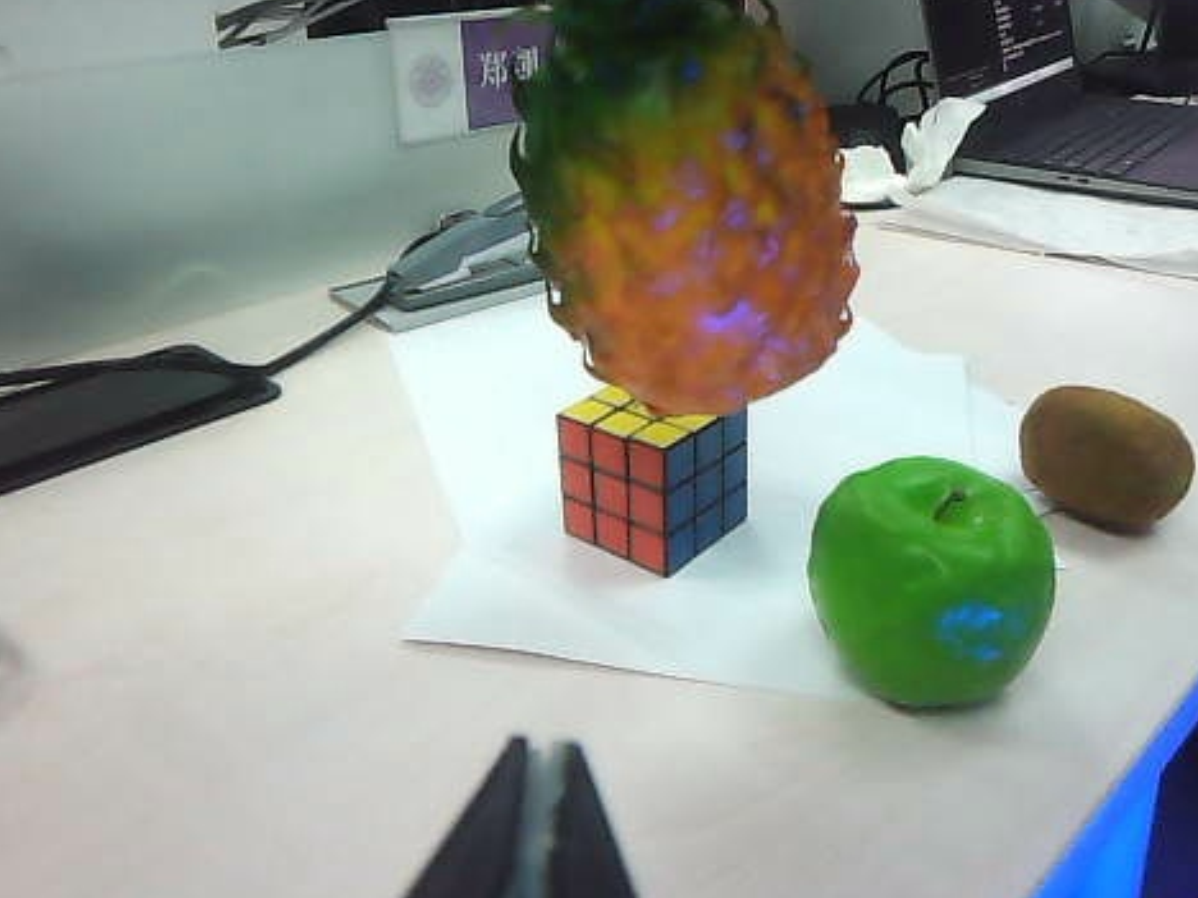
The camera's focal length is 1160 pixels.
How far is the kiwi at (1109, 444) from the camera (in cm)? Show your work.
Actual size ≈ 5.5 cm
Opposite edges: (1077, 517), (1131, 398)
Size in pixels = √((1131 − 1077)² + (517 − 398)²) = 131 px
Distance from the camera = focal length × actual size ÷ size in pixels = 1160 × 5.5 ÷ 131 = 48.7 cm
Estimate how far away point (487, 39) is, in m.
0.84
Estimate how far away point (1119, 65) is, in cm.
137.5
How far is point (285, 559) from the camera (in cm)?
47.7
